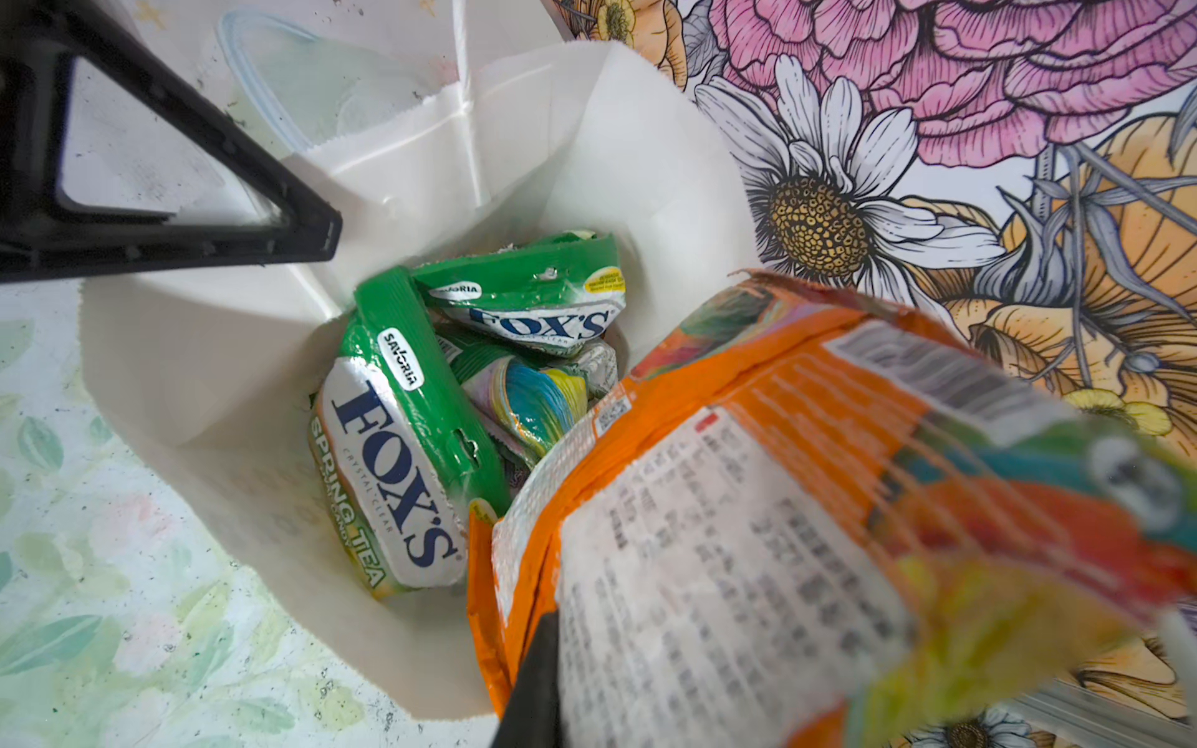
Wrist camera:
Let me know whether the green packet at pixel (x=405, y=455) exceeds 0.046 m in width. yes
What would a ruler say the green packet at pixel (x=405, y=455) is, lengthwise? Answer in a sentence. Measured along its longest side, the green packet at pixel (x=405, y=455) is about 0.107 m.
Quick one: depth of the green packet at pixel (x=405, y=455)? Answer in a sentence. The distance between the lens and the green packet at pixel (x=405, y=455) is 0.176 m.
